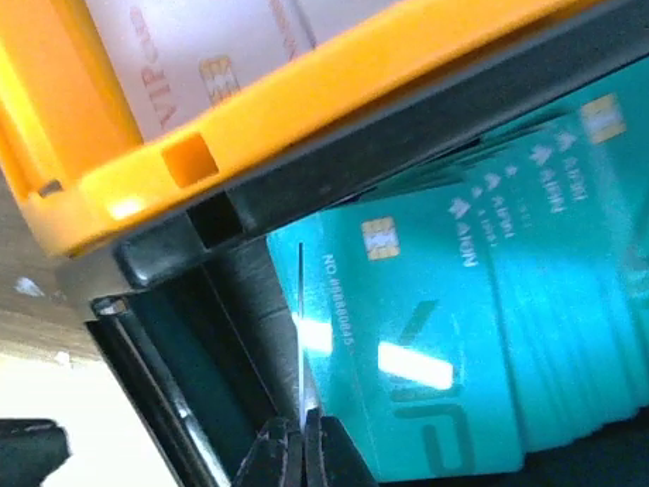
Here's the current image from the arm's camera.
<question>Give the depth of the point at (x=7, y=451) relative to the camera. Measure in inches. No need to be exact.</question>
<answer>4 inches</answer>
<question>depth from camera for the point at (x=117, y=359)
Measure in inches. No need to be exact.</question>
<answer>5 inches</answer>
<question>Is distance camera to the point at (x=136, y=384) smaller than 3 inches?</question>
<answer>no</answer>
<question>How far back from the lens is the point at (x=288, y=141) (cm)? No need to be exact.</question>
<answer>8 centimeters</answer>
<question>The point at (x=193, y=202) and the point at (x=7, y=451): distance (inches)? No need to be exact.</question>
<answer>3 inches</answer>
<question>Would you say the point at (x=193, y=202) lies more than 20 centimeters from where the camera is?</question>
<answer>no</answer>
